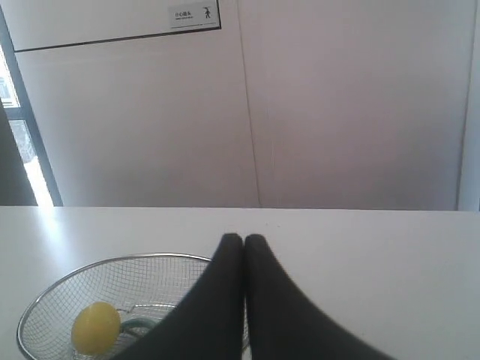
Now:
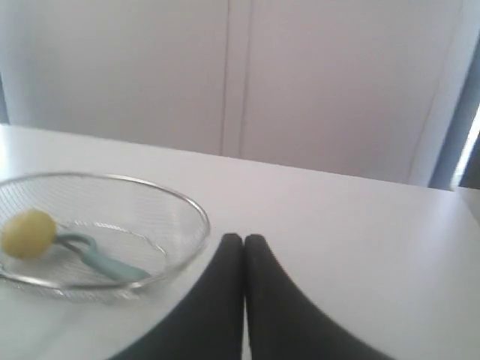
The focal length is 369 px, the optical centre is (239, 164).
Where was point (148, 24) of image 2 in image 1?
[172, 91]
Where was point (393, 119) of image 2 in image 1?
[427, 138]
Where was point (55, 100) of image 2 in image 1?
[99, 174]
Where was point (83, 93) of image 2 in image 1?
[123, 163]
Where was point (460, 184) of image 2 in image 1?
out of view
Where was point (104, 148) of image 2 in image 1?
[150, 218]
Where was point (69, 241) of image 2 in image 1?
[132, 328]
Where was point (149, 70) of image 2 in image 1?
[179, 132]
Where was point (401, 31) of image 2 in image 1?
[417, 53]
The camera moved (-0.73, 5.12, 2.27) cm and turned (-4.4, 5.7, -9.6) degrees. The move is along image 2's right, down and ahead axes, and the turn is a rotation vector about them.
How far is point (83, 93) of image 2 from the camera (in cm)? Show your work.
Same point in image 1: (123, 163)
Lens distortion: small
With the camera's turn undone = (123, 163) rotated by (4.4, -5.7, 9.6) degrees = (85, 111)
Disparity in y = 111 − 93 = 18 px
Pixels from centre = 111 − 164 = -53 px
Depth = (focal length × move down − pixels from centre × move ahead) ÷ disparity = (369 × 5.12 − (-53) × 2.27) ÷ 18 = (1889.28 − (-120.31)) ÷ 18 = 2009.59 ÷ 18 = 111.6 cm
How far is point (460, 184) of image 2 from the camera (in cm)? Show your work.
Same point in image 1: out of view, so can't triangulate
Depth ≈ 100.6 cm
